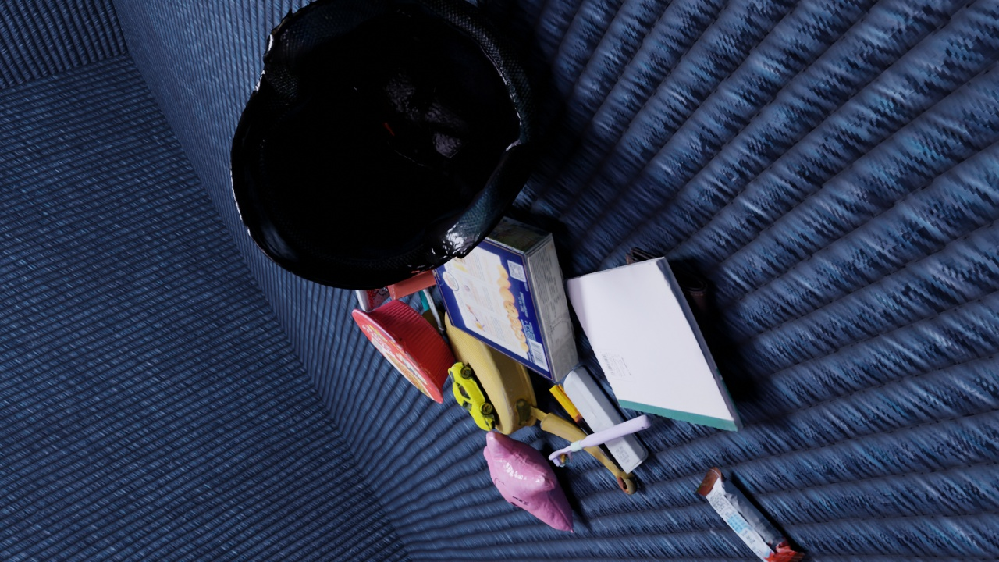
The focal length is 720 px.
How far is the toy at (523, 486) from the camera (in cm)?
101.2
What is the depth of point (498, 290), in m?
0.770
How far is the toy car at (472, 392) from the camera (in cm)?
97.8
